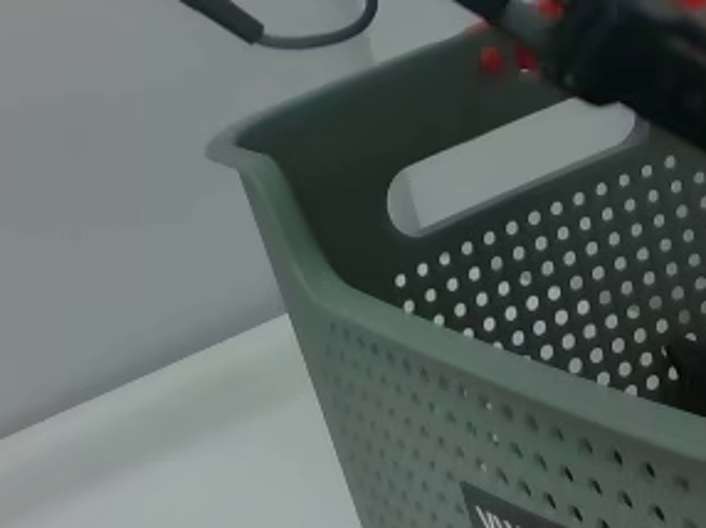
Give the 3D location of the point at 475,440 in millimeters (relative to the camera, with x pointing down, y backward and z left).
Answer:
(45, -379, -31)

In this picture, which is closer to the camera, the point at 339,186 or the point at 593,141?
the point at 339,186

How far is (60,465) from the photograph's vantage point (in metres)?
0.803

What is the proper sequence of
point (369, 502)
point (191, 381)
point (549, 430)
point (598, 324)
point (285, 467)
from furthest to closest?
1. point (191, 381)
2. point (285, 467)
3. point (598, 324)
4. point (369, 502)
5. point (549, 430)

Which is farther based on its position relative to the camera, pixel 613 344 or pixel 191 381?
pixel 191 381

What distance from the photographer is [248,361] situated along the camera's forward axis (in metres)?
0.872

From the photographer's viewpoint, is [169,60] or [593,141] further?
[169,60]

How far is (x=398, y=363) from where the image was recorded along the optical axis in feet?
1.317

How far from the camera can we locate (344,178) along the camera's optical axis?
526 mm

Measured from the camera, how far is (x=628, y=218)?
1.903 ft

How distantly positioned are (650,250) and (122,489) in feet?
1.016

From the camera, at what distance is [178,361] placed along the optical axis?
0.924 metres

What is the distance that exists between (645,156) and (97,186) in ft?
1.304

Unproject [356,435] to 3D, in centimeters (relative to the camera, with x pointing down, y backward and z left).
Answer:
(5.4, -46.8, -0.1)

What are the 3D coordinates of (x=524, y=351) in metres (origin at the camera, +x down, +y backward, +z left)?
(0.034, -0.572, -0.065)

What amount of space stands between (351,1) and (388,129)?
405 mm

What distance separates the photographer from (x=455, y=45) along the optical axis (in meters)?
0.547

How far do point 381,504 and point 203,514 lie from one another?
0.781 feet

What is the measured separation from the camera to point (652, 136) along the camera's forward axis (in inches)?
22.85

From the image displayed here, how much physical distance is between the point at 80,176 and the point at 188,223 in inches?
2.93

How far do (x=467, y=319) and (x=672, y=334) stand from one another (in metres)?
0.088

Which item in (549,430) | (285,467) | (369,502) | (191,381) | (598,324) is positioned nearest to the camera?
(549,430)

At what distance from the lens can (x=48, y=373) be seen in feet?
2.917
